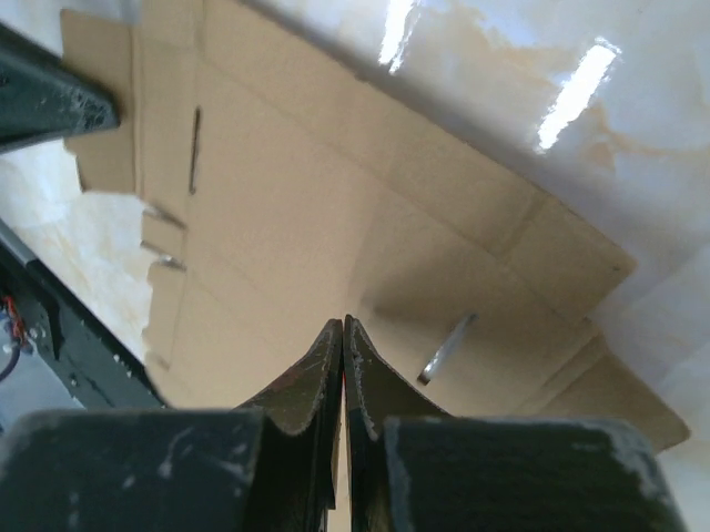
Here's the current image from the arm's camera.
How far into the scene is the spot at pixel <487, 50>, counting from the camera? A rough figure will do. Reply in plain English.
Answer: Relative to the camera, the spot at pixel <487, 50> sits at a depth of 0.11m.
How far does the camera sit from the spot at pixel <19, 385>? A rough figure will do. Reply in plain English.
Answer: The range from the camera to the spot at pixel <19, 385> is 0.52m.
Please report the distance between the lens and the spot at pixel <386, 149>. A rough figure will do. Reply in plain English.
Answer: The camera's distance to the spot at pixel <386, 149> comes out to 0.13m.
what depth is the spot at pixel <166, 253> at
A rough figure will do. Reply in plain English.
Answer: The spot at pixel <166, 253> appears at a camera distance of 0.22m.
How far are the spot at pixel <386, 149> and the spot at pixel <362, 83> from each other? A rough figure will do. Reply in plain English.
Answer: From the spot at pixel <386, 149> to the spot at pixel <362, 83> it is 0.02m.
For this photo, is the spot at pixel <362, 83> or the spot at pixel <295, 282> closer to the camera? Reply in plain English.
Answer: The spot at pixel <362, 83> and the spot at pixel <295, 282> differ in depth, and the closer of them is the spot at pixel <362, 83>.
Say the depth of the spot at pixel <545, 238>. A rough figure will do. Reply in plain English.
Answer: In camera coordinates, the spot at pixel <545, 238> has a depth of 0.11m.
